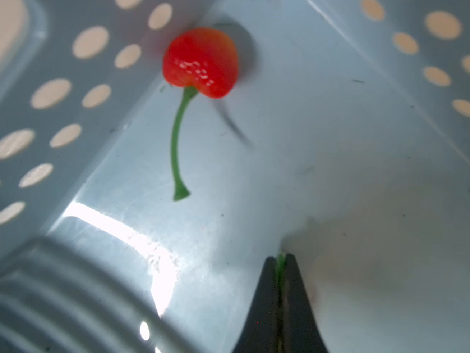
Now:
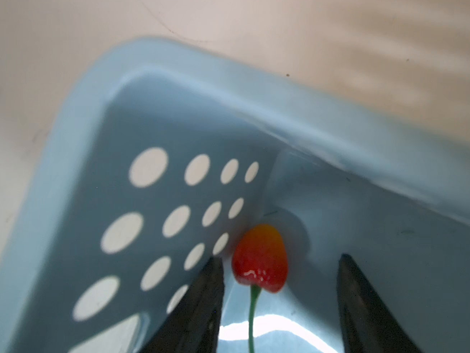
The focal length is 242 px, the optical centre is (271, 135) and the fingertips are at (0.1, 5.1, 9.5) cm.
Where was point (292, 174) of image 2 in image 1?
out of view
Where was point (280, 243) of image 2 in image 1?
[233, 49]
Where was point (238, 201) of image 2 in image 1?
out of view
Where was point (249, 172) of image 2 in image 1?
out of view
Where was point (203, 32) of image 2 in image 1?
out of view
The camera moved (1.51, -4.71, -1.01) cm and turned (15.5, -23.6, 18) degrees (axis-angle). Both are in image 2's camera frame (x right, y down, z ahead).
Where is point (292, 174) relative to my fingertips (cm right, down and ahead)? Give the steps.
Match in image 1: out of view, so can't triangulate
Estimated depth ≈ 11.3 cm
Right of the camera = (x − centre x) × depth / focal length = (292 − 271) × 11.3 / 242 = 1.0 cm
Down from the camera = (y − centre y) × depth / focal length = (174 − 135) × 11.3 / 242 = 1.8 cm
Offset = (right, down, depth) − fingertips = (1.0, 1.8, 11.3) − (0.1, 5.1, 9.5) = (0.9, -3.3, 1.8) cm
Between the fingers? no
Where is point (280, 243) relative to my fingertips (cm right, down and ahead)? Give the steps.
Match in image 1: (233, 49)
Lens distortion: small, but non-square pixels can throw off triangulation
Estimated depth ≈ 10.4 cm
Right of the camera ≈ 0.4 cm
Down from the camera ≈ 4.3 cm
Offset = (right, down, depth) − fingertips = (0.4, 4.3, 10.4) − (0.1, 5.1, 9.5) = (0.3, -0.8, 0.9) cm
Between the fingers? maybe
